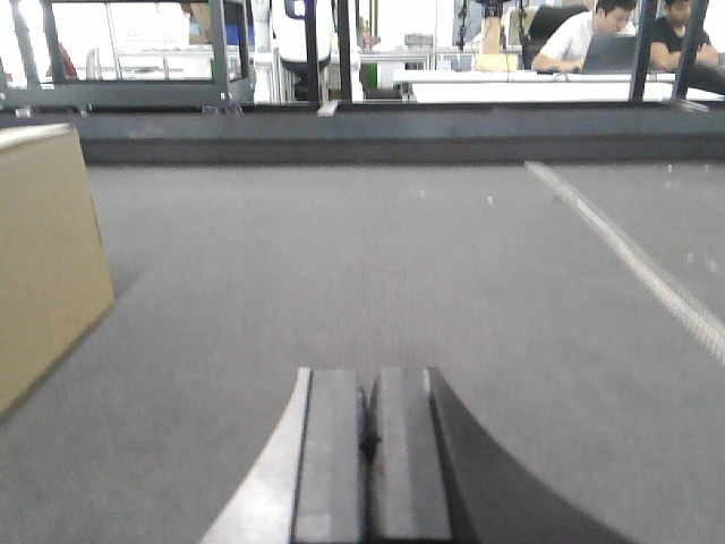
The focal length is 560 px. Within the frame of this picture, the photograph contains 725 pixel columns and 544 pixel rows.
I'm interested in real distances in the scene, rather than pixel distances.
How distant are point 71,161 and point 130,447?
22.9cm

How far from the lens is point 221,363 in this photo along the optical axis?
1.357ft

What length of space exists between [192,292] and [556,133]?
672mm

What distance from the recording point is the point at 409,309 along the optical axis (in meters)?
0.488

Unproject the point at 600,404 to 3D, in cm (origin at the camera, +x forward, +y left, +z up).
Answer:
(36.4, -15.4, -9.7)

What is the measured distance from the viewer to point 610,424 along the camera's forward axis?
0.346 m

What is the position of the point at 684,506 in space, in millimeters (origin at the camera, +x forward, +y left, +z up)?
(284, -163, -128)

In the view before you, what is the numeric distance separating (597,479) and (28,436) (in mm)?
329

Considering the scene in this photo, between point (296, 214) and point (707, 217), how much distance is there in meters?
0.509

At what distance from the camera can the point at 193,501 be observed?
0.296 metres

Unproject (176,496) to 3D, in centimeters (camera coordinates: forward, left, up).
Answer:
(29.9, 9.8, -12.9)

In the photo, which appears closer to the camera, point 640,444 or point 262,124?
point 640,444

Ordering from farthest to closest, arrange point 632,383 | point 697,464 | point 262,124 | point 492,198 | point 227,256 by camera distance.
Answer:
point 262,124
point 492,198
point 227,256
point 632,383
point 697,464

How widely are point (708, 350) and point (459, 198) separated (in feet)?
1.344

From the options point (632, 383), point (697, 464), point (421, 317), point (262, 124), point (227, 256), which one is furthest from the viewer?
point (262, 124)

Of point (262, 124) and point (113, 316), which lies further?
point (262, 124)

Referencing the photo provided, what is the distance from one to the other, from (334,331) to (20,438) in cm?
22.1

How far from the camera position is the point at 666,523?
0.906 feet

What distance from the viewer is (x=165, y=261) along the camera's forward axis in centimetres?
59.5

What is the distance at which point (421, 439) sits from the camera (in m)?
0.093

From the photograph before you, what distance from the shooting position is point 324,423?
9.6 centimetres

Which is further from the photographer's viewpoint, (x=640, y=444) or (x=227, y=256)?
(x=227, y=256)

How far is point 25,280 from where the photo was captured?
1.256 feet
